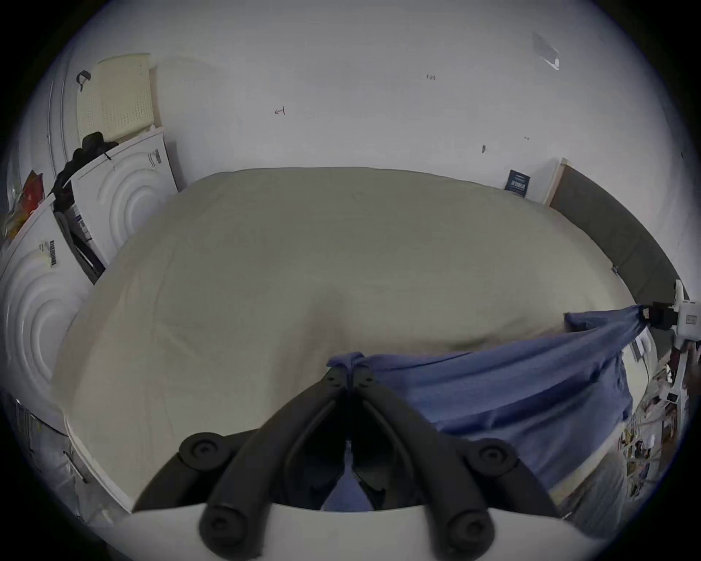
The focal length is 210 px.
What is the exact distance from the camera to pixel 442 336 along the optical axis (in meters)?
0.264

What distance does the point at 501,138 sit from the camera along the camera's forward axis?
0.696 meters

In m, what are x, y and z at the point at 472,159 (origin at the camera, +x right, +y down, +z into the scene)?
(0.609, -0.614, 0.803)

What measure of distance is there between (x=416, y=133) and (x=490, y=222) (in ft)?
1.804

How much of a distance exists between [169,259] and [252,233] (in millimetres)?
215

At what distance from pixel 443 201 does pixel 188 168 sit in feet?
4.095

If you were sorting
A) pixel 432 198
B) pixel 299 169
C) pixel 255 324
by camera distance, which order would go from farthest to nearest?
1. pixel 299 169
2. pixel 432 198
3. pixel 255 324

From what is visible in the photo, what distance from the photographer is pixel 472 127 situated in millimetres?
687

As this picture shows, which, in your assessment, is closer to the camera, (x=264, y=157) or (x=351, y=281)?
(x=351, y=281)

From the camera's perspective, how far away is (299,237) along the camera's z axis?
41.1 cm

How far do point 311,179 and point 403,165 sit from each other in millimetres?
465

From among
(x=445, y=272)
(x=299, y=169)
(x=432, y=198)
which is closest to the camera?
(x=445, y=272)

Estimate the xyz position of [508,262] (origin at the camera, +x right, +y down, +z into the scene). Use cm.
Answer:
(36.1, -4.4, 38.6)

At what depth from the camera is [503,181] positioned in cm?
86.2

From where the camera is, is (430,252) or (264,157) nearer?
(430,252)

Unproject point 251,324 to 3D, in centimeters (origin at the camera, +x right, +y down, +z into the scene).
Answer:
(-14.0, 6.0, 26.6)

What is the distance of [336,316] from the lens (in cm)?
28.3

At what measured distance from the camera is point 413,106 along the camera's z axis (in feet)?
2.144

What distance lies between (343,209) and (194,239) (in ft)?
1.265

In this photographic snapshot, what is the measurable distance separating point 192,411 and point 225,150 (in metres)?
1.076

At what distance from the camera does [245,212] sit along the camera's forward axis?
49.6 cm

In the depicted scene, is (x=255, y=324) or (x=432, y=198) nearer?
(x=255, y=324)

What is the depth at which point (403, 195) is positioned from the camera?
1.946ft
